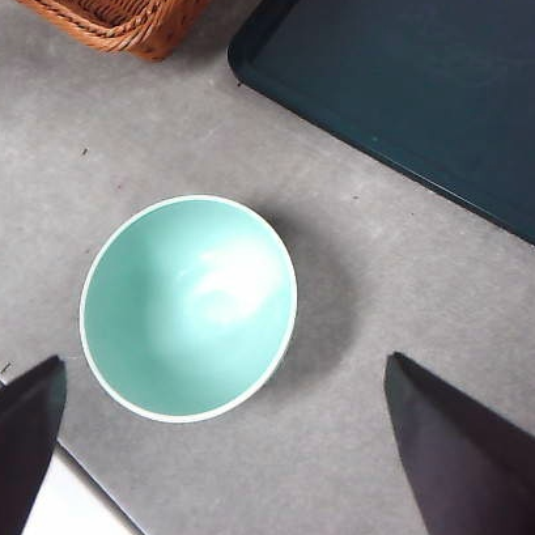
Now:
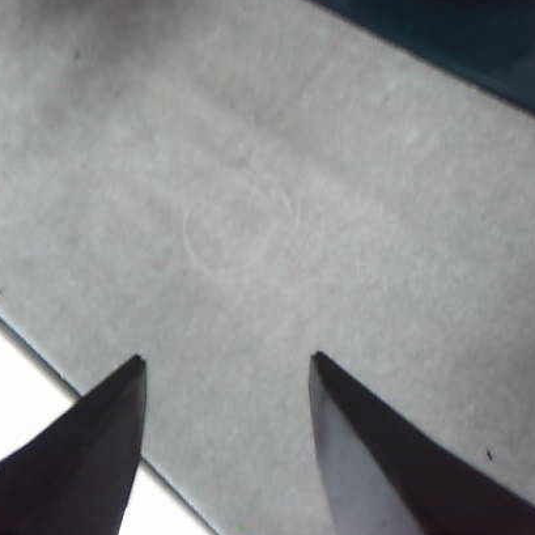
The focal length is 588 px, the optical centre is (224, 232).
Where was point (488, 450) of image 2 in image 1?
hidden
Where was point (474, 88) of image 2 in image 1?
[430, 191]
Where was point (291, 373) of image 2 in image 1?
[268, 447]
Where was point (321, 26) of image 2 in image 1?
[299, 132]
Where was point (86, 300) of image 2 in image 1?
[86, 374]
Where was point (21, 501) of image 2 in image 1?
on the gripper
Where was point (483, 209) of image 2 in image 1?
[439, 299]
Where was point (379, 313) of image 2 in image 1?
[348, 392]
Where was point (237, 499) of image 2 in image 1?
out of view
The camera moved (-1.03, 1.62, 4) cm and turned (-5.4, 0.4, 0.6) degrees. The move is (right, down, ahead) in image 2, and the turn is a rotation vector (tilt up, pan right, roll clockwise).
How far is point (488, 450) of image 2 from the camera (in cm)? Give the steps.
Same point in image 1: hidden, so can't triangulate
Depth by eye: about 26.2 cm
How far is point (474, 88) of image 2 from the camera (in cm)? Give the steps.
Same point in image 1: (430, 191)
Lens distortion: small
Without the rotation = (430, 191) rotated by (5.4, -0.4, -0.6) degrees = (427, 133)
Disparity in x = 427 - 474 = -47 px
Pixels from centre = 427 - 224 = 203 px
Depth = (focal length * move right - pixels from centre * move ahead) / disparity = (588 * (-1.03) - 203 * 4) / (-47) = (-605.64 - 812) / (-47) = -1417.64 / (-47) = 30.2 cm
